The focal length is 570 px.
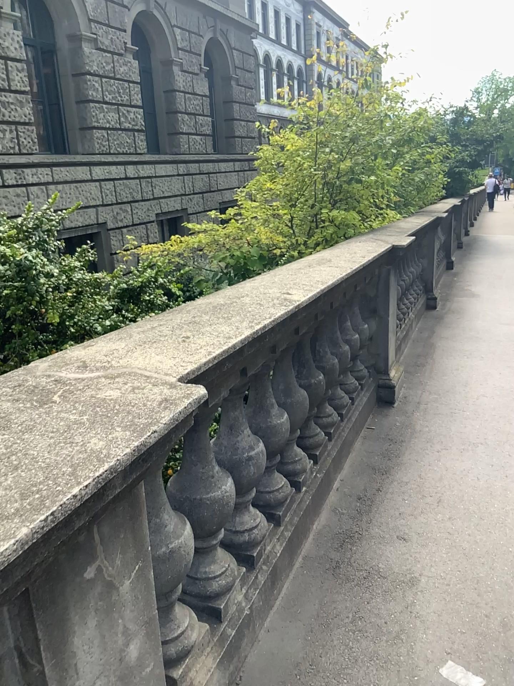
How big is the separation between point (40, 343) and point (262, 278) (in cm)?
90

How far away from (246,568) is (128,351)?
99 centimetres

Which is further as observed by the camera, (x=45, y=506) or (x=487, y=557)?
(x=487, y=557)

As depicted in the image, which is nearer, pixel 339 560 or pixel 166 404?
pixel 166 404

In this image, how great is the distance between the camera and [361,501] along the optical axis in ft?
8.58

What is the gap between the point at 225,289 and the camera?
189 cm

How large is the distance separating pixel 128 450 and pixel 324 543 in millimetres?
1734

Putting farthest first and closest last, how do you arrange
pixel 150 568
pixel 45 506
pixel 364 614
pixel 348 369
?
1. pixel 348 369
2. pixel 364 614
3. pixel 150 568
4. pixel 45 506

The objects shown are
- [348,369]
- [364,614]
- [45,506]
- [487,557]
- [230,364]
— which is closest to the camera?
[45,506]

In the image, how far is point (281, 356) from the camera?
219 centimetres

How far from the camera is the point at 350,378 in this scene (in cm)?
326

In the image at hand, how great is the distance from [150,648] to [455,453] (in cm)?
232

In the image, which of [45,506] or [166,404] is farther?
[166,404]

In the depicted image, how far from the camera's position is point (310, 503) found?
2359 mm

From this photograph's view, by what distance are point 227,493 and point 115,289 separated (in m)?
1.55

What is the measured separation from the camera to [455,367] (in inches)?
179

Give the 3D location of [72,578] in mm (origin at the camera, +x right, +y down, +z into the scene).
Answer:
(-278, 368, 866)

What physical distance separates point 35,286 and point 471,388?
10.2 ft

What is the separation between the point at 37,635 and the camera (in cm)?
81

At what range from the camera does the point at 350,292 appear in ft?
10.3

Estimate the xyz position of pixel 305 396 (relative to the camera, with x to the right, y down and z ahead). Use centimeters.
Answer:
(21, 26, 246)

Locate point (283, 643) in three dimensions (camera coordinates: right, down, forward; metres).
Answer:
(0.09, 0.98, 1.82)

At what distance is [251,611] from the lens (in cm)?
179
